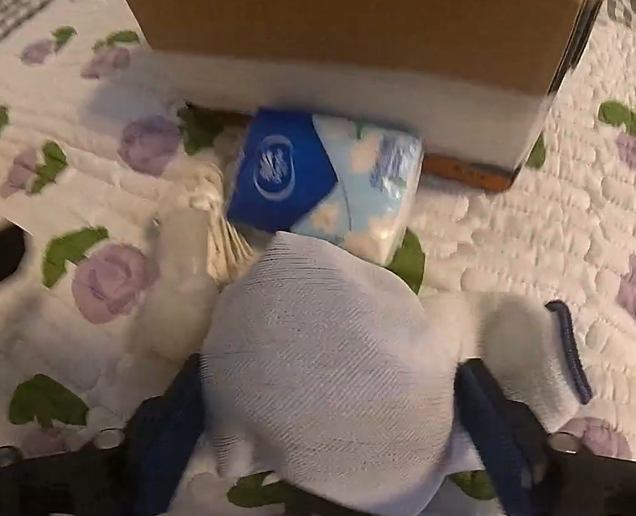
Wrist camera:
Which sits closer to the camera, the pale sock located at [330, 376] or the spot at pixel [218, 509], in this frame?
the pale sock located at [330, 376]
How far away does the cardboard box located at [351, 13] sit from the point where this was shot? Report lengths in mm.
roughly 106 mm
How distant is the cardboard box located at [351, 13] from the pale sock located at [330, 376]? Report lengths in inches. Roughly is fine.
roughly 4 in
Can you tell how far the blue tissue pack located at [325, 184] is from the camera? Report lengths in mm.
roughly 146 mm
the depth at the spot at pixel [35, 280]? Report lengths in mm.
roughly 178 mm
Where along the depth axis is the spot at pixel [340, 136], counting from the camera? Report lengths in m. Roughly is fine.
roughly 0.15 m
